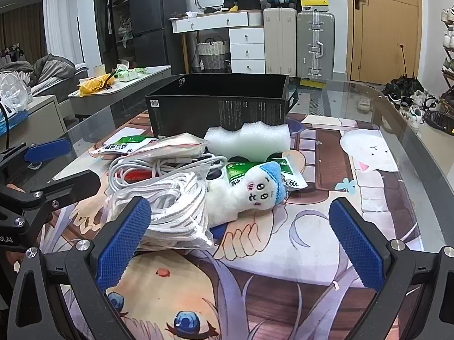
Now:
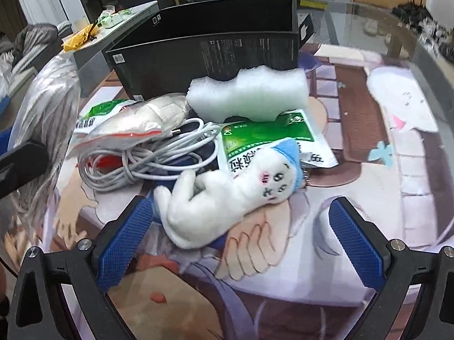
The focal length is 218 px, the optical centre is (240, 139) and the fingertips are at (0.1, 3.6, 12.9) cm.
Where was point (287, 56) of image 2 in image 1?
[277, 115]
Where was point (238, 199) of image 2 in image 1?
[231, 199]
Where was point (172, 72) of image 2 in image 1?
[193, 121]
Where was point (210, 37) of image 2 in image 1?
[225, 98]
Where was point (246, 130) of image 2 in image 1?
[244, 166]
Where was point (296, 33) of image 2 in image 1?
[284, 99]
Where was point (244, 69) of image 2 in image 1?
[247, 123]
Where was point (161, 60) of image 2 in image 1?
[186, 111]
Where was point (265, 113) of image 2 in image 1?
[259, 155]
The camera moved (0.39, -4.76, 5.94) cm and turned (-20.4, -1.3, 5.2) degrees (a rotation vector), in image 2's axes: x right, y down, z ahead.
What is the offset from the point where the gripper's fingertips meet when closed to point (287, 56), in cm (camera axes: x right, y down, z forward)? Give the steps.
Match in image 1: (277, 115)
Lens distortion: too large to triangulate
Depth ≈ 14.9 cm
Right of the camera ≈ 3.4 cm
Down from the camera ≈ -6.1 cm
From the fingertips = (right, down, depth) - fingertips = (3.4, -6.1, 14.9) - (0.1, 3.6, 12.9) = (3.3, -9.7, 2.0) cm
Would the fingertips close on that exact spot? no
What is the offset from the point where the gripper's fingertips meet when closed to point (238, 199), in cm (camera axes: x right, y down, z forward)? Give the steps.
Match in image 1: (231, 199)
Lens distortion: small
Corrected for the turn = (231, 199) rotated by (20.4, 1.3, -5.2) degrees = (238, 120)
Disparity in y = 120 - 199 = -79 px
Pixels from centre = 120 - 139 = -19 px
Depth = (focal length × move down - pixels from centre × move ahead) / disparity = (218 × (-4.76) - (-19) × 5.94) / (-79) = (-1037.68 - (-112.86)) / (-79) = -924.82 / (-79) = 11.7 cm
Right of the camera = (x - centre x) × depth / focal length = (238 - 240) × 11.7 / 218 = -0.1 cm
Down from the camera = (y - centre y) × depth / focal length = (199 - 139) × 11.7 / 218 = 3.2 cm
From the fingertips = (right, down, depth) - fingertips = (-0.1, 3.2, 11.7) - (0.1, 3.6, 12.9) = (-0.2, -0.4, -1.2) cm
Would the fingertips close on that exact spot? yes
